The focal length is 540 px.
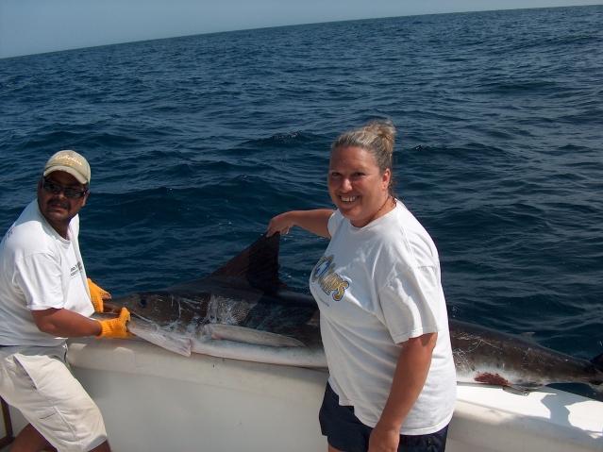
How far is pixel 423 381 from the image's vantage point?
1.65 m

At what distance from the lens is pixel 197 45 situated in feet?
185

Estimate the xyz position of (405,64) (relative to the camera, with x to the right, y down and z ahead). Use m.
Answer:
(4.40, -6.84, 23.06)

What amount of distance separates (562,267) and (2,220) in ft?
22.9

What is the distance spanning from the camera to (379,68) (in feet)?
73.5

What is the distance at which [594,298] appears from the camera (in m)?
4.80

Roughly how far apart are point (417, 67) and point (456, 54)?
4.81 meters

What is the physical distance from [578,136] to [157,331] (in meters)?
9.47

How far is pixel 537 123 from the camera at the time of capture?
1109 cm

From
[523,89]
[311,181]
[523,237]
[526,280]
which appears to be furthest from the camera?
[523,89]

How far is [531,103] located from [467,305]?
992 centimetres

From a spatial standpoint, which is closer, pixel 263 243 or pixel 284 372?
pixel 284 372

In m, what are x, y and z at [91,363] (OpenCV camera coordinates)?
(-1.04, 0.68, 2.69)

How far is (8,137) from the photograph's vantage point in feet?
42.6

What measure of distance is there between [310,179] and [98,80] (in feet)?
65.9

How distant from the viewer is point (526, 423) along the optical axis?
2052 mm

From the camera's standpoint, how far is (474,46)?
28430 mm

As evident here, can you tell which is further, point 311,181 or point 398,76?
point 398,76

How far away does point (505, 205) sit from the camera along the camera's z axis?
697cm

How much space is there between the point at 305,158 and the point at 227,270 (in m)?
7.02

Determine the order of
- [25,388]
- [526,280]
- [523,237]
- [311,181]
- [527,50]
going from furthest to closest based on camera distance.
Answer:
[527,50] → [311,181] → [523,237] → [526,280] → [25,388]

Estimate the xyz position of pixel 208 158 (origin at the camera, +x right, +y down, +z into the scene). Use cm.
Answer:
(-171, -124, 996)

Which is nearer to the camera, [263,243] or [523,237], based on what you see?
[263,243]
